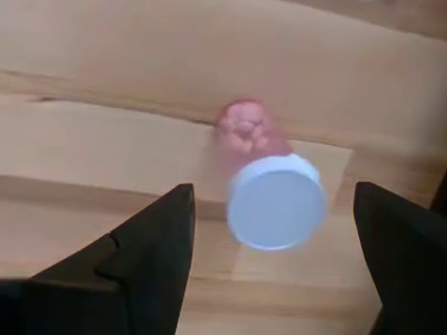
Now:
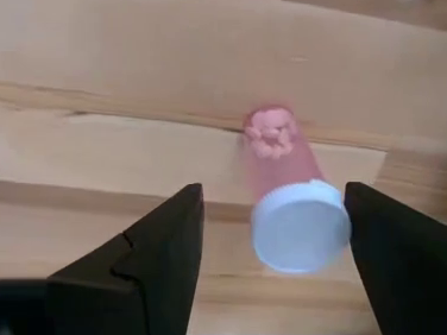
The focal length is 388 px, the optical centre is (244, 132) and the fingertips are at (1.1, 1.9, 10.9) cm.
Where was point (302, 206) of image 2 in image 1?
[272, 175]
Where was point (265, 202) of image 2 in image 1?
[239, 175]
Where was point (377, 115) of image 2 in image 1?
[344, 112]
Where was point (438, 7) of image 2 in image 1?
[397, 9]
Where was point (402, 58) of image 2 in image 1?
[366, 57]
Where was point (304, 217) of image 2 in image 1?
[280, 188]
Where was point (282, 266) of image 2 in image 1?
[258, 243]
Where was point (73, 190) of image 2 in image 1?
[33, 181]
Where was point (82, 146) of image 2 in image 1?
[47, 134]
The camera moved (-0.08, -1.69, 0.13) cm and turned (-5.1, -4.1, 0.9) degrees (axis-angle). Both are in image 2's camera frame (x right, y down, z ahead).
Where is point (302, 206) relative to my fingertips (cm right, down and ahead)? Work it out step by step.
In image 1: (272, 175)
Lens distortion: small
With the camera's turn undone = (272, 175) rotated by (5.1, 4.1, -0.9) degrees = (300, 140)
Disparity in y = 140 − 206 = -66 px
Pixels from centre = 140 − 132 = 8 px
Depth = (focal length × move down − pixels from centre × move ahead) ÷ disparity = (388 × (-1.69) − 8 × 0.13) ÷ (-66) = (-655.72 − 1.04) ÷ (-66) = -656.76 ÷ (-66) = 10.0 cm
Right of the camera = (x − centre x) × depth ÷ focal length = (302 − 244) × 10.0 ÷ 388 = 1.5 cm
Down from the camera = (y − centre y) × depth ÷ focal length = (206 − 132) × 10.0 ÷ 388 = 1.9 cm
From the fingertips = (right, down, depth) − fingertips = (1.5, 1.9, 10.0) − (1.1, 1.9, 10.9) = (0.4, 0.0, -0.9) cm
Would the fingertips close on that exact spot? yes
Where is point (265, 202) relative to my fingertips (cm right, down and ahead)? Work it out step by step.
In image 1: (239, 175)
Lens distortion: small
With the camera's turn undone = (239, 175) rotated by (5.1, 4.1, -0.9) degrees = (267, 140)
Disparity in y = 140 − 202 = -62 px
Pixels from centre = 140 − 132 = 8 px
Depth = (focal length × move down − pixels from centre × move ahead) ÷ disparity = (388 × (-1.69) − 8 × 0.13) ÷ (-62) = (-655.72 − 1.04) ÷ (-62) = -656.76 ÷ (-62) = 10.6 cm
Right of the camera = (x − centre x) × depth ÷ focal length = (265 − 244) × 10.6 ÷ 388 = 0.6 cm
Down from the camera = (y − centre y) × depth ÷ focal length = (202 − 132) × 10.6 ÷ 388 = 1.9 cm
From the fingertips = (right, down, depth) − fingertips = (0.6, 1.9, 10.6) − (1.1, 1.9, 10.9) = (-0.5, 0.0, -0.3) cm
Would the fingertips close on that exact spot? yes
